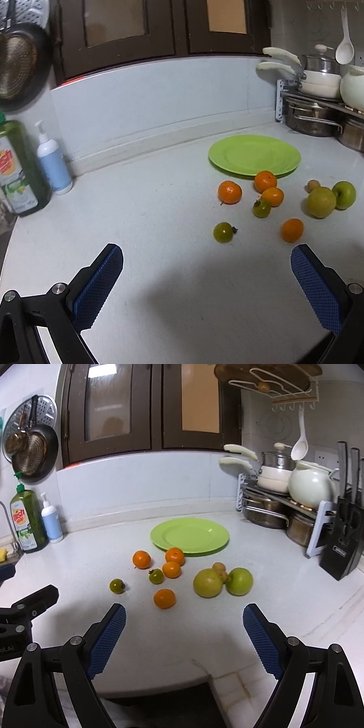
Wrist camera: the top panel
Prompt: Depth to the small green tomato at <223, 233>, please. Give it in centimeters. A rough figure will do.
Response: Estimated at 26 cm.

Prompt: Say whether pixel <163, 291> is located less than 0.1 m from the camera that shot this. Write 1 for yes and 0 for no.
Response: 0

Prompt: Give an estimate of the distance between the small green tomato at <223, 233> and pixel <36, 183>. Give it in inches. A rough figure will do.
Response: It comes to 16 in.

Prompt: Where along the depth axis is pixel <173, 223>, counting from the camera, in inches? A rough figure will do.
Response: Roughly 13 in.

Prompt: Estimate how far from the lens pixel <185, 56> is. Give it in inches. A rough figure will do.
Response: Looks like 22 in.

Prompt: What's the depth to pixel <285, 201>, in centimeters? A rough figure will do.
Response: Somewhere near 32 cm.

